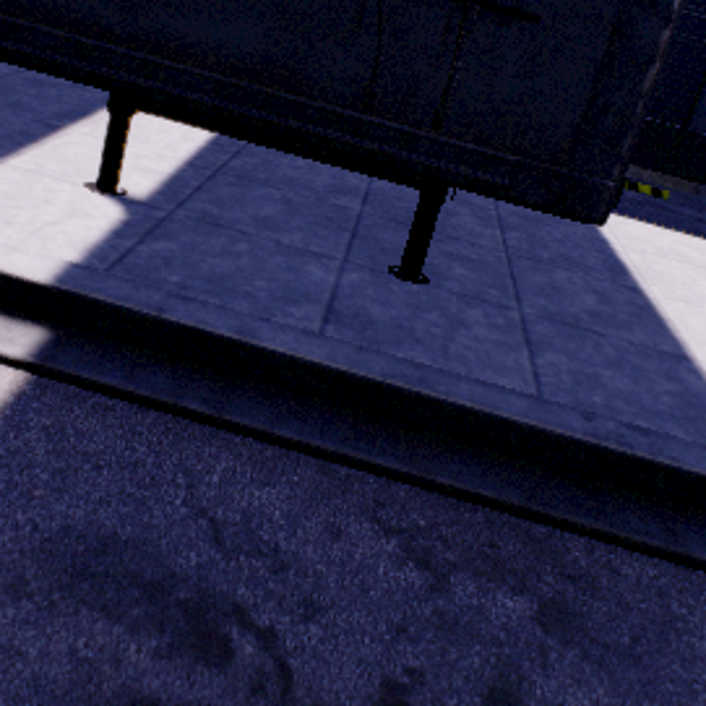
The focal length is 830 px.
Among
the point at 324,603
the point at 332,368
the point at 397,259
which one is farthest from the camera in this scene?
the point at 397,259

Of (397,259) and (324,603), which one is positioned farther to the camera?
(397,259)

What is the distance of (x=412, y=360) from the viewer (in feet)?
15.1

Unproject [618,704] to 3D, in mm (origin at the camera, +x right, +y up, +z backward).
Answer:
(955, -1238, -3264)

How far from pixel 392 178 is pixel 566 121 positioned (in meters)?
3.59

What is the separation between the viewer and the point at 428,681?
3105mm

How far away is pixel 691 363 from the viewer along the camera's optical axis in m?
5.74

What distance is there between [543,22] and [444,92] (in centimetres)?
29

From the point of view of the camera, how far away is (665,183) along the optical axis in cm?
1903

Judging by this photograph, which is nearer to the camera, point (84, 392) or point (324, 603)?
point (324, 603)

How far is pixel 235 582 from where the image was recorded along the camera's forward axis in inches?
128

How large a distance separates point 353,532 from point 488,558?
23.8 inches

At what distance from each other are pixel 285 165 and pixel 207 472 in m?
4.38

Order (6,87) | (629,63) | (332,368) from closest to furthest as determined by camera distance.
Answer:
(629,63)
(332,368)
(6,87)

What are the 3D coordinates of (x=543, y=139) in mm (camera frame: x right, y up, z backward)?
(469, 537, -2021)

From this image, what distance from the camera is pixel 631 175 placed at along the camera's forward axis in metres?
18.7

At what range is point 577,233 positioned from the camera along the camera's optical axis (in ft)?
26.4

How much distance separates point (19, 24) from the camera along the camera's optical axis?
2.00m

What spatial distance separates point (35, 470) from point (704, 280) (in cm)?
630

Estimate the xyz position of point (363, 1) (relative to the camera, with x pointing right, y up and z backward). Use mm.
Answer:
(25, 863, -1933)

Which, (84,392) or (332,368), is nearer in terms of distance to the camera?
(84,392)

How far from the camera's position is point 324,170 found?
7.70m

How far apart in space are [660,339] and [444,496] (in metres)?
2.68
